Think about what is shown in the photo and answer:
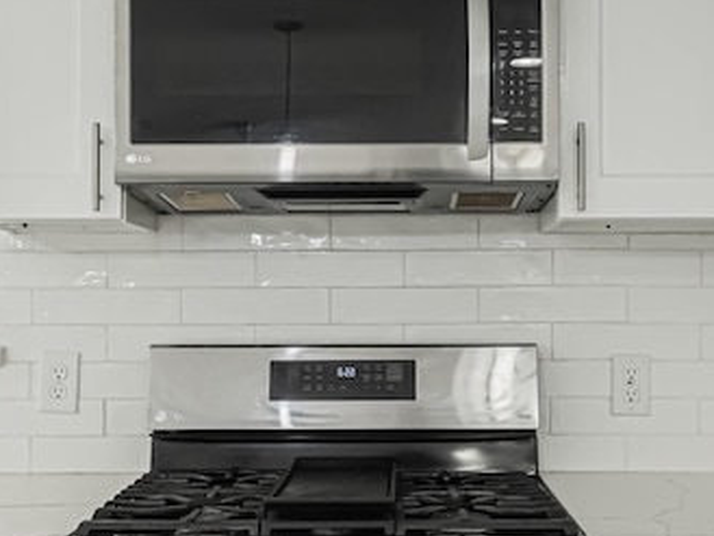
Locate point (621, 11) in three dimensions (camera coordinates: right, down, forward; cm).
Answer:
(48, -47, 218)

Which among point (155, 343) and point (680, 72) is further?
point (155, 343)

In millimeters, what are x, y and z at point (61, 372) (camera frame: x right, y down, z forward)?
(-622, 220, 2574)

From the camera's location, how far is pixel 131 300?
258 cm

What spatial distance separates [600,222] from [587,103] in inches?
9.0

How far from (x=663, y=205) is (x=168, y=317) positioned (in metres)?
1.06

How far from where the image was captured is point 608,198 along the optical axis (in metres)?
2.18

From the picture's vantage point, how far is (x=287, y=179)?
2126 millimetres

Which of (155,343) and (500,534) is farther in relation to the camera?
(155,343)

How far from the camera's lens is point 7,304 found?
102 inches

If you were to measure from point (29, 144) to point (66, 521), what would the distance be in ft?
2.25

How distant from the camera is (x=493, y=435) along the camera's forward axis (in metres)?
2.45

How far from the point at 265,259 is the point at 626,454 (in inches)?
34.1

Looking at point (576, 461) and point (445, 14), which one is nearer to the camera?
point (445, 14)

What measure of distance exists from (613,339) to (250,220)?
81 cm

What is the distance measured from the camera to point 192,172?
2131 mm

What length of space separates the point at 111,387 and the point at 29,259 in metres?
0.32

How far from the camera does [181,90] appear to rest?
7.03 ft

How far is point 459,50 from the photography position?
2.12 meters

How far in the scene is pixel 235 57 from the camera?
7.03ft

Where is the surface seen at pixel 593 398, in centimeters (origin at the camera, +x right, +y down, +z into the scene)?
(50, 27, 254)
